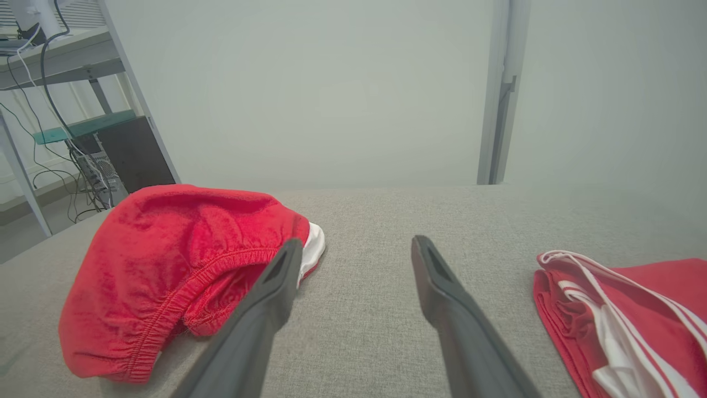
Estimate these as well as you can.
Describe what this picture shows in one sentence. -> Two gripper fingers reach over a grey textured surface with a red, elastic-edged fabric item on the left and a red and white cloth bundle on the right, in front of pale panels.
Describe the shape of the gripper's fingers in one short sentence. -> They are long and narrow, tapering towards their tips.
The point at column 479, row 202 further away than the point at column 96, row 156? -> Nope.
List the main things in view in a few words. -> Red fabric item, red and white cloth, gripper fingers, pale panels, cables
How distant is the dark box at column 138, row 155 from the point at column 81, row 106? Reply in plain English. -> Around 88.6 cm, point to point.
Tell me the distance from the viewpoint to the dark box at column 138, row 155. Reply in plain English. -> 118.6 cm, roughly.
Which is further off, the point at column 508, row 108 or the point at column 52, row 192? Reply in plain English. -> I think the point at column 52, row 192.
